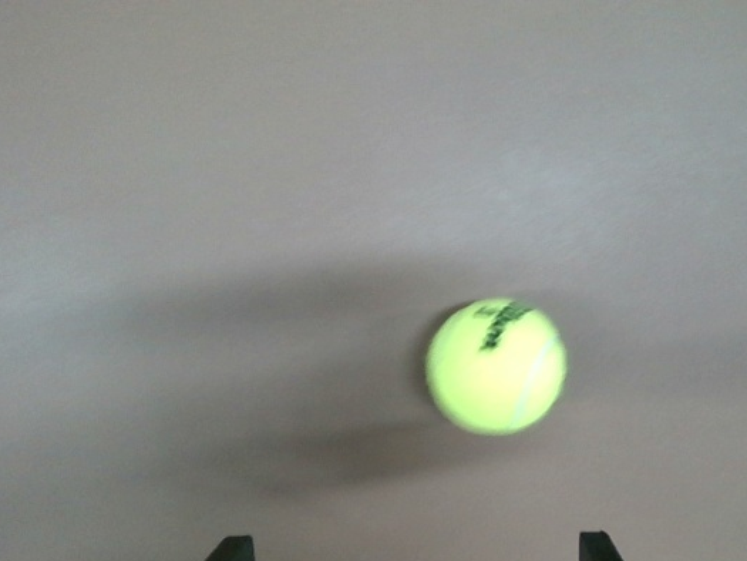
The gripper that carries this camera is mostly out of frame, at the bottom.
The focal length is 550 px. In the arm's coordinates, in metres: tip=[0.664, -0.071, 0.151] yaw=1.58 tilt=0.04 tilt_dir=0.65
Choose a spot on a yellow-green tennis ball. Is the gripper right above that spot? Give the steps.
Yellow-green tennis ball: pixel (497, 363)
Spot straight below the gripper: (427, 409)
Gap right in the image: about 0.035 m
Gap up in the image: about 0.036 m
Image right, in the arm's axes = (cos(yaw), sin(yaw)) = (cos(1.58), sin(1.58)) = (-0.009, 1.000)
Image up, in the arm's axes = (-sin(yaw), cos(yaw)) = (-1.000, -0.009)
Move = gap right * image right + gap up * image up = 0.035 * (-0.009, 1.000) + 0.036 * (-1.000, -0.009) = (-0.036, 0.035) m
Target = tip + move = (0.664, -0.071) + (-0.036, 0.035) = (0.628, -0.036) m
Length of the move = sqrt((-0.036)^2 + 0.035^2) = 0.050 m
Lined up (within 0.02 m)? 0.050 >= 0.02, so no
